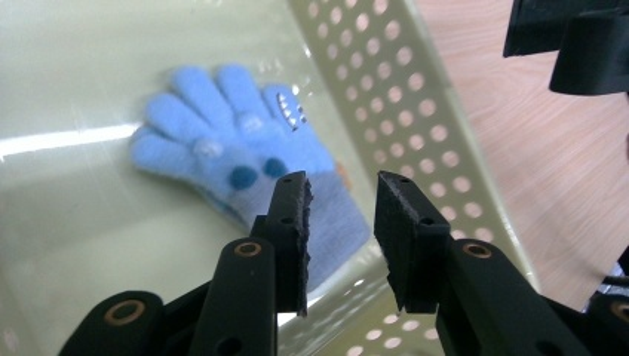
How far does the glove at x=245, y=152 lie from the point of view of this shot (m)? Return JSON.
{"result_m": 0.162}

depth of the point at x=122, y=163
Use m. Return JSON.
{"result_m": 0.161}

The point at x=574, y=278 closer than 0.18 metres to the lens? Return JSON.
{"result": false}

